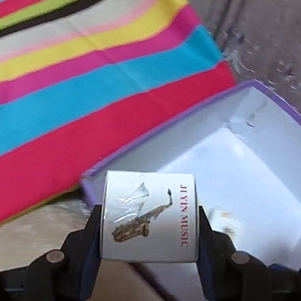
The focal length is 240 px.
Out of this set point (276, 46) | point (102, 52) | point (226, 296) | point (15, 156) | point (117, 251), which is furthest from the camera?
point (276, 46)

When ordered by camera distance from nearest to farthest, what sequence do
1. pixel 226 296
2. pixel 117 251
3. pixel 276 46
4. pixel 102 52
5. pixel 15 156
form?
pixel 226 296 < pixel 117 251 < pixel 15 156 < pixel 102 52 < pixel 276 46

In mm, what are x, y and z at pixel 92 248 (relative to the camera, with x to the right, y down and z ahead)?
(-22, 38, 86)

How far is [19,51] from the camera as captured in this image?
0.30m

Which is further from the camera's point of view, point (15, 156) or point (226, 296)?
point (15, 156)

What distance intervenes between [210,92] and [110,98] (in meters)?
0.14

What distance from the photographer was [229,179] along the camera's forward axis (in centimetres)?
37.5

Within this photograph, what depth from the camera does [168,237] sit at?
95mm

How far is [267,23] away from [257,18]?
1.61 inches

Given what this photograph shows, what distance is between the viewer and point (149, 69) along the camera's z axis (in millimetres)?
312

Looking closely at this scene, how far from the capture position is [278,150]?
1.103ft

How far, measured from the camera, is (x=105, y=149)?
0.792 ft

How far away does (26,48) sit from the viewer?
0.30m

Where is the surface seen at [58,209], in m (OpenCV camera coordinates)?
(-0.081, 0.052, 0.200)

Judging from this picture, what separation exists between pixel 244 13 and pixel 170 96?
2.276ft

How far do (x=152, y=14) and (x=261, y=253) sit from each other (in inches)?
16.03

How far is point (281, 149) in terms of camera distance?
334 millimetres

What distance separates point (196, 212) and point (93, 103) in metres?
0.20

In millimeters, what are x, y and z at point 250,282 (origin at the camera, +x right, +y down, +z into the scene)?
(31, 41, 63)

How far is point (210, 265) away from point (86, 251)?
1.78 inches

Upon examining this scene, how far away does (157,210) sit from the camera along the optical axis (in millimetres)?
100

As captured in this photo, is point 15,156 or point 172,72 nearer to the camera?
point 15,156

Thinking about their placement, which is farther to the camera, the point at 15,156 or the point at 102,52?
the point at 102,52
